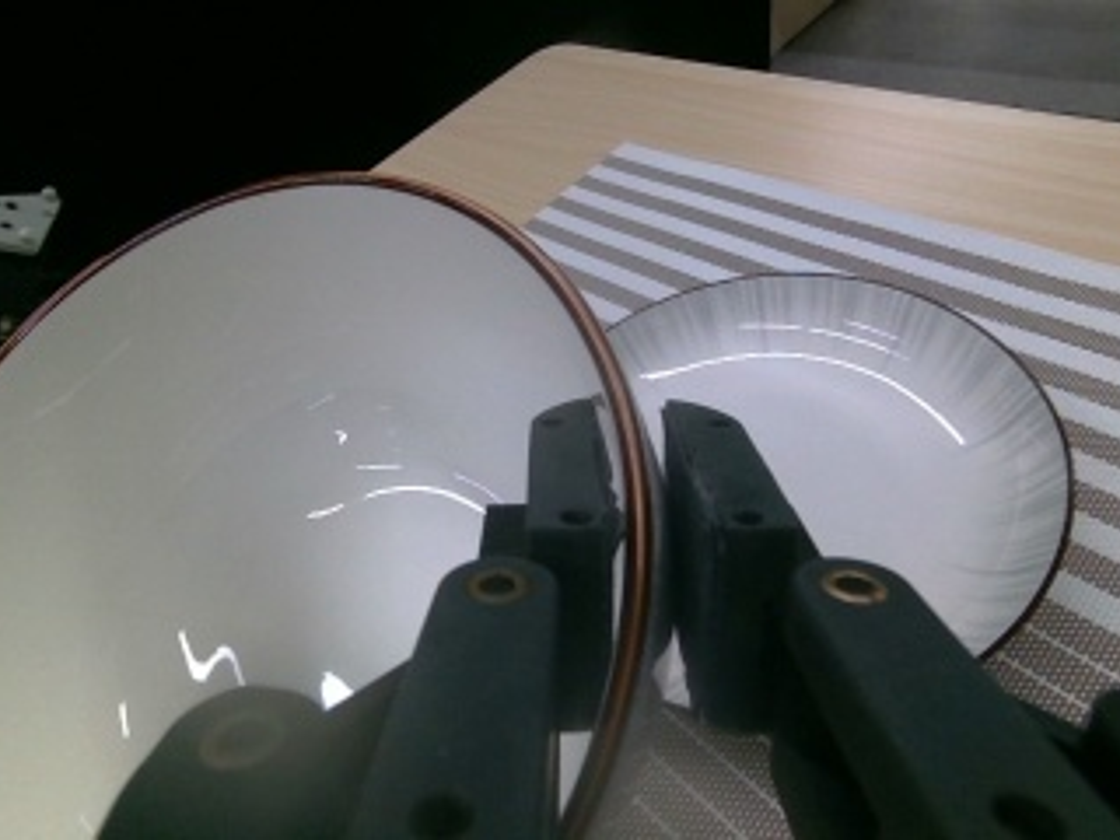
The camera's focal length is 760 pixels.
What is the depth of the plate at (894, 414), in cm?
27.2
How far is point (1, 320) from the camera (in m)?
0.363
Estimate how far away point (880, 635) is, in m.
0.063
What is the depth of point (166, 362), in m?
0.177
